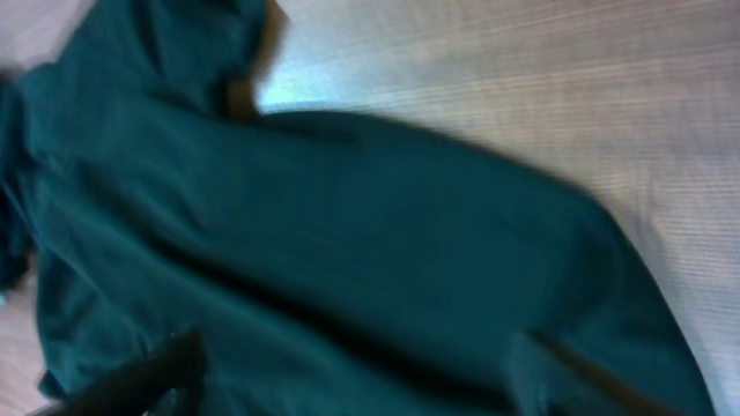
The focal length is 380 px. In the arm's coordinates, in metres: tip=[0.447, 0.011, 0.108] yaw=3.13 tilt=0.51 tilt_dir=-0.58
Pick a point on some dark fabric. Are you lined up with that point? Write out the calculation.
Dark fabric: at (363, 253)
Where the gripper would land: (461, 242)
Error right in the picture ≈ -0.058 m
Error up in the picture ≈ -0.014 m
Picture right, in the arm's axes = (cos(yaw), sin(yaw)) = (cos(3.13), sin(3.13)) = (-1.000, 0.012)
Picture up, in the arm's axes = (-sin(yaw), cos(yaw)) = (-0.012, -1.000)
Move = error right × picture right + error up × picture up = -0.058 × (-1.000, 0.012) + (-0.014) × (-0.012, -1.000) = (0.058, 0.013) m
New position = tip + move = (0.447, 0.011) + (0.058, 0.013) = (0.505, 0.024) m
Distance to move = √(0.058² + 0.013²) = 0.059 m
Lined up (within 0.02 m)? 0.059 ≥ 0.02, so no
